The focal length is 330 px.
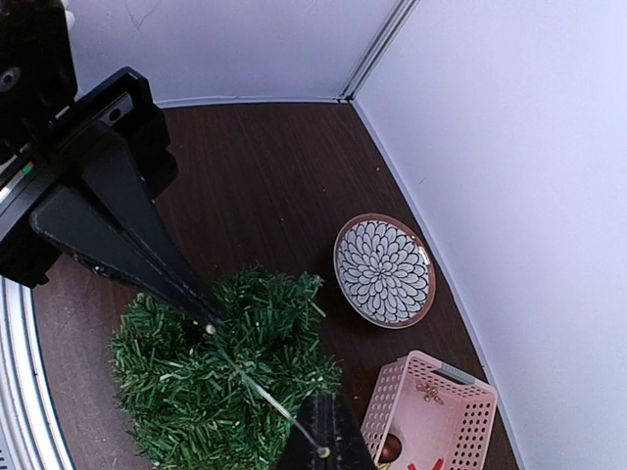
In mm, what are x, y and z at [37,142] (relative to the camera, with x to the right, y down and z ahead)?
(-106, -34, 91)

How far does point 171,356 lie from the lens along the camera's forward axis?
0.680ft

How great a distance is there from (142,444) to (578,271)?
61.4cm

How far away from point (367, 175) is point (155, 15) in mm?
514

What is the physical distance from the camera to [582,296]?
425 mm

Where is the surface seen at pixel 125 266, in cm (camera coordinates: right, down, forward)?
(-6.5, 1.1, 9.9)

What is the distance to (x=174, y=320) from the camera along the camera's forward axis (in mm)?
229

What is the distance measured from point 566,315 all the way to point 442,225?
12.50 inches

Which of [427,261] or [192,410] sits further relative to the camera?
[427,261]

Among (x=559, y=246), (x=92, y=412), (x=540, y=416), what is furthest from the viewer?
(x=540, y=416)

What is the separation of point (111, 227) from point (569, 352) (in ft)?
2.17

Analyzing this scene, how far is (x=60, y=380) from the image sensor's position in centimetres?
30.7

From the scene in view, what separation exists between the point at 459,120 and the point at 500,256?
0.27m

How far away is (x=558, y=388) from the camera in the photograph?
46.5cm

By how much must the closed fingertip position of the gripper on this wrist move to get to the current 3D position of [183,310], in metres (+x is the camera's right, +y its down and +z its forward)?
(-0.049, -0.027, 0.017)

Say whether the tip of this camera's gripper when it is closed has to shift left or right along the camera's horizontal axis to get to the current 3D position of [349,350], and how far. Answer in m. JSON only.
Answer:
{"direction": "right", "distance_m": 0.046}

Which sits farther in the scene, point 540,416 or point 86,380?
point 540,416

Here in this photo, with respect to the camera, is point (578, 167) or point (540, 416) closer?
point (578, 167)

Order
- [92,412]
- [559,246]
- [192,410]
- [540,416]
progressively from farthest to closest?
[540,416], [559,246], [92,412], [192,410]

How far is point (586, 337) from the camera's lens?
41.9 centimetres

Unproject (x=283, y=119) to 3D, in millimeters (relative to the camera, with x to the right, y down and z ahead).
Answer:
(-72, -234, 661)

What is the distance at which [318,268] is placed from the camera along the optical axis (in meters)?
0.54

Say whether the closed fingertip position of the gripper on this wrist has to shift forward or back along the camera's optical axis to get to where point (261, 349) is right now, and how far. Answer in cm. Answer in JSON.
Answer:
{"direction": "forward", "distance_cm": 8.9}

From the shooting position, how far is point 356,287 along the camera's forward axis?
0.54 meters

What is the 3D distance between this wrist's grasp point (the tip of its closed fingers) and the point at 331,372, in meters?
0.10

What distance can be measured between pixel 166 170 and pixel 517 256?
22.86 inches

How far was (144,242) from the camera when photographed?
103 millimetres
